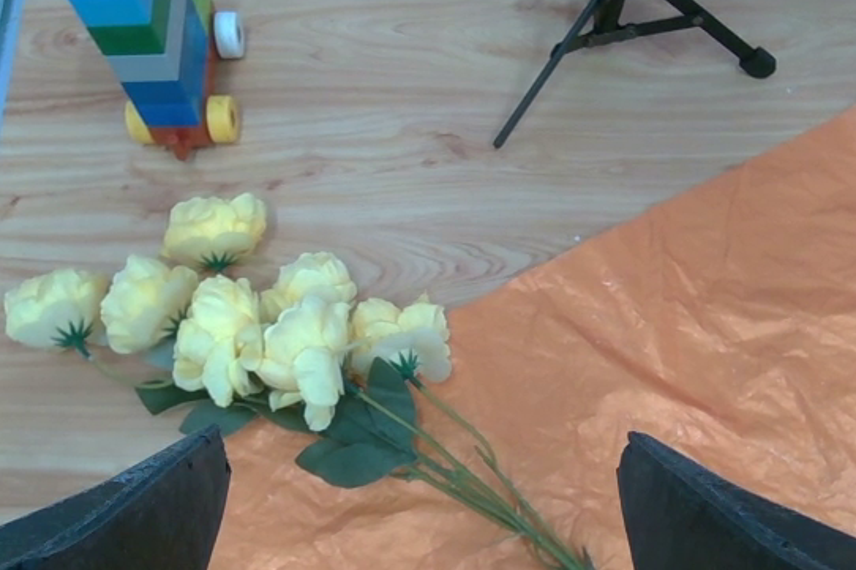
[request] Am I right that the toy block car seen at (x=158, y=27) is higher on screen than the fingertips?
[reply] Yes.
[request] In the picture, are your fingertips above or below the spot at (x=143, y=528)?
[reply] The fingertips appear above the spot at (x=143, y=528) in the picture.
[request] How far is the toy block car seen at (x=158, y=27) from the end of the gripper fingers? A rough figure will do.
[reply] The gap is 29 centimeters.
